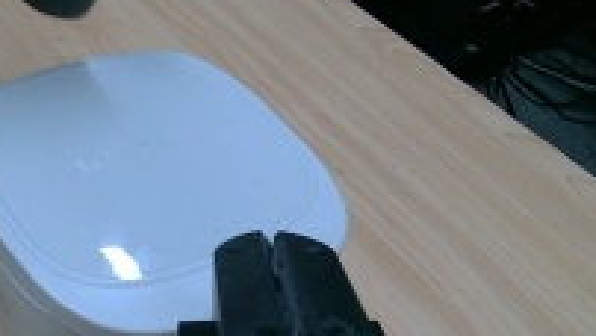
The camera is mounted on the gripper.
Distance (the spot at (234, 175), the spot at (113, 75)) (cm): 5.0
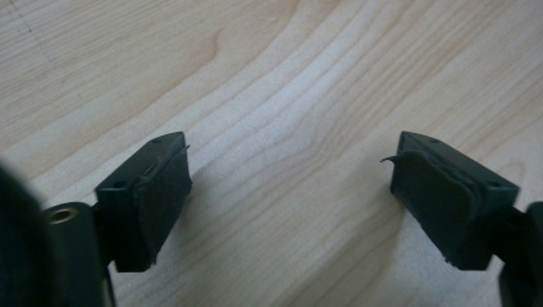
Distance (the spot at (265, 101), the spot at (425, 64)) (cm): 8.0
